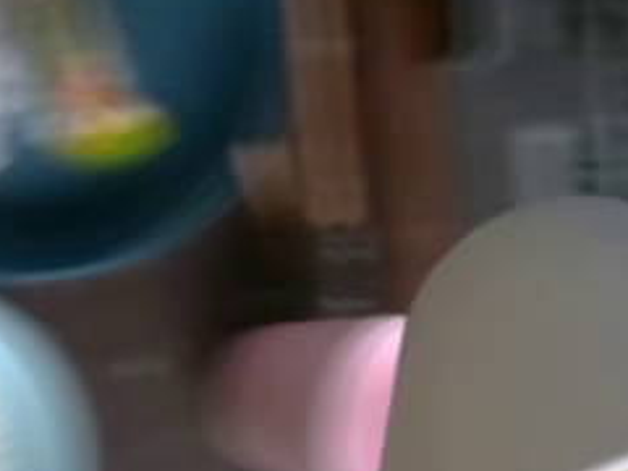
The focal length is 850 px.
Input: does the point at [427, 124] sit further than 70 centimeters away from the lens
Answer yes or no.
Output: No
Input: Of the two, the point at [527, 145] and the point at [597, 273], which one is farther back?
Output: point at [527, 145]
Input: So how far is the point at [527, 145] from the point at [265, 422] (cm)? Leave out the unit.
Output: 18.5
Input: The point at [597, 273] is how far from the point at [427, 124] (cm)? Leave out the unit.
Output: 33.1
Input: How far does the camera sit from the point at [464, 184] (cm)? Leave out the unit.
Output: 42.3
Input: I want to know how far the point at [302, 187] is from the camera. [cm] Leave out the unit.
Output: 38.2
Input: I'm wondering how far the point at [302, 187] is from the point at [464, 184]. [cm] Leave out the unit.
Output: 9.0
